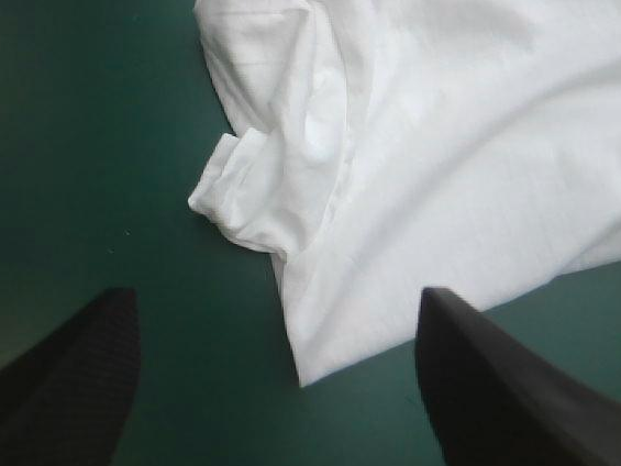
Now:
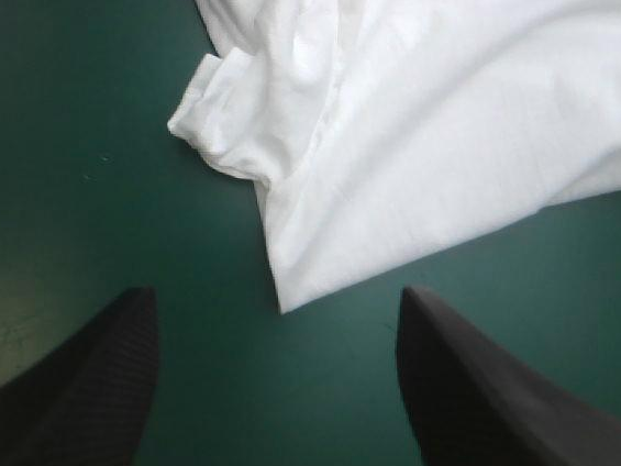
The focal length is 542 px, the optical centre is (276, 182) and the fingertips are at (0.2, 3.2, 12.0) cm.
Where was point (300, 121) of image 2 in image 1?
[314, 195]
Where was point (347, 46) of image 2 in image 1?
[356, 124]
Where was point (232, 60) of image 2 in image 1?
[248, 140]
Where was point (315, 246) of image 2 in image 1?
[332, 318]
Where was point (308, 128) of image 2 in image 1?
[321, 202]
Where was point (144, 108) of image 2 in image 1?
[163, 184]
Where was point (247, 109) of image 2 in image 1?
[263, 185]
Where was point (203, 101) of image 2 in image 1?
[222, 179]
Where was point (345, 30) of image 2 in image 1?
[354, 109]
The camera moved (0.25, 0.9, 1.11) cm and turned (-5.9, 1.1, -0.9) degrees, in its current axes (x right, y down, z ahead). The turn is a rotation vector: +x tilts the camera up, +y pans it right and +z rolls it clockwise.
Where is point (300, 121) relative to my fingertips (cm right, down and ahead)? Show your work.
Match in image 1: (314, 195)
Lens distortion: small
With the camera's turn undone = (314, 195) rotated by (5.9, -1.1, 0.9) degrees = (304, 140)
Shift in y = 140 - 121 = 19 px
Pixels from centre = 140 - 182 = -42 px
Depth = (focal length * move down - pixels from centre * move ahead) / shift = (542 * 0.9 - (-42) * 1.11) / 19 = (487.8 - (-46.62)) / 19 = 534.42 / 19 = 28.1 cm
Right of the camera = (x - centre x) * depth / focal length = (300 - 276) * 28.1 / 542 = 1.2 cm
Down from the camera = (y - centre y) * depth / focal length = (121 - 182) * 28.1 / 542 = -3.2 cm
Offset = (right, down, depth) - fingertips = (1.2, -3.2, 28.1) - (0.2, 3.2, 12.0) = (1.0, -6.4, 16.1) cm
Between the fingers? no
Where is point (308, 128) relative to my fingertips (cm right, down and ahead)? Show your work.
Match in image 1: (321, 202)
Lens distortion: small
With the camera's turn undone = (321, 202) rotated by (5.9, -1.1, 0.9) degrees = (311, 147)
Shift in y = 147 - 128 = 19 px
Pixels from centre = 147 - 182 = -35 px
Depth = (focal length * move down - pixels from centre * move ahead) / shift = (542 * 0.9 - (-35) * 1.11) / 19 = (487.8 - (-38.85)) / 19 = 526.65 / 19 = 27.7 cm
Right of the camera = (x - centre x) * depth / focal length = (308 - 276) * 27.7 / 542 = 1.6 cm
Down from the camera = (y - centre y) * depth / focal length = (128 - 182) * 27.7 / 542 = -2.8 cm
Offset = (right, down, depth) - fingertips = (1.6, -2.8, 27.7) - (0.2, 3.2, 12.0) = (1.4, -6.0, 15.7) cm
Between the fingers? no
